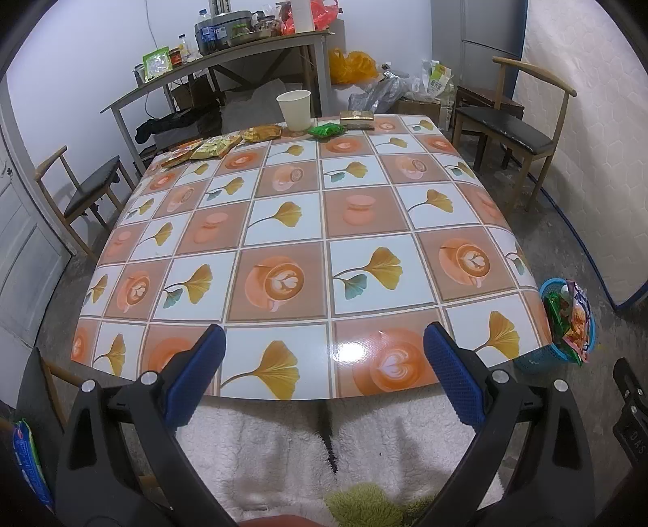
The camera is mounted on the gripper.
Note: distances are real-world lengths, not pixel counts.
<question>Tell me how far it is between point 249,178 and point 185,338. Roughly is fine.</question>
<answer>28 centimetres</answer>
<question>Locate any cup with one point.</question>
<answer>295,110</answer>
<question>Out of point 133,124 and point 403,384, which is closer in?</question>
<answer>point 403,384</answer>
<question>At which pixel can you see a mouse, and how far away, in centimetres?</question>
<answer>not in this picture</answer>
